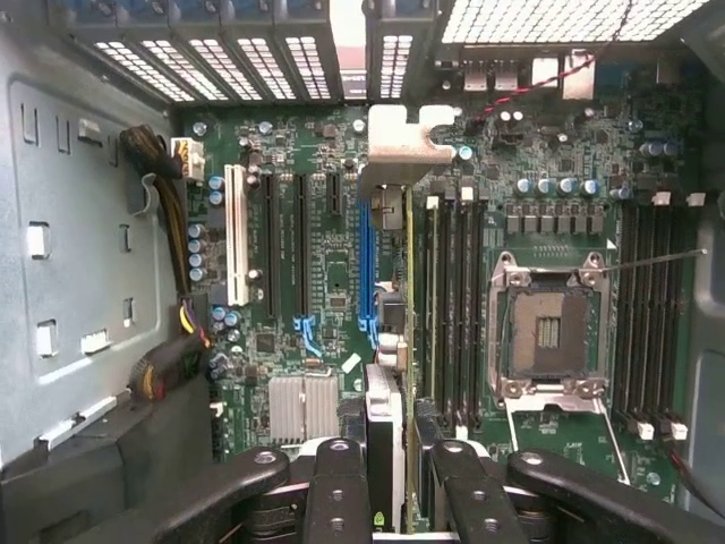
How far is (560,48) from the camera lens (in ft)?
0.78

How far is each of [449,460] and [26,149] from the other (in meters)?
0.18

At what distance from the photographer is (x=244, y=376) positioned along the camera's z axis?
0.29 m

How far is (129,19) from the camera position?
16.9 cm

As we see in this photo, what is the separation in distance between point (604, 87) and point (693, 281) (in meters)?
0.14

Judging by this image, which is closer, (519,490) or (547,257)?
(519,490)

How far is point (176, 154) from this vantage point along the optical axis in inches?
9.62

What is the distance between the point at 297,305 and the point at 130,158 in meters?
0.12

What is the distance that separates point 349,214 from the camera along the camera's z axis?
0.923 feet

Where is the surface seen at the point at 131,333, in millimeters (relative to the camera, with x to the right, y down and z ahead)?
(-121, 30, 235)

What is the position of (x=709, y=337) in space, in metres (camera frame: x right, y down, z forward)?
(0.213, 0.036, 0.270)

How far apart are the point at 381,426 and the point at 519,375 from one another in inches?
7.29

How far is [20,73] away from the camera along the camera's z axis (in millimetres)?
159

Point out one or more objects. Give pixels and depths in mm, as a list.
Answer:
- gpu (387,421): 128 mm
- CPU socket (549,329): 284 mm

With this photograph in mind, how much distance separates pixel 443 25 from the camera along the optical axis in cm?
21.4

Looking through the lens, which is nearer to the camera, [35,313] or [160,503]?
[160,503]

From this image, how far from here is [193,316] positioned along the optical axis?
25.7 centimetres

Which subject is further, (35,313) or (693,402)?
(693,402)
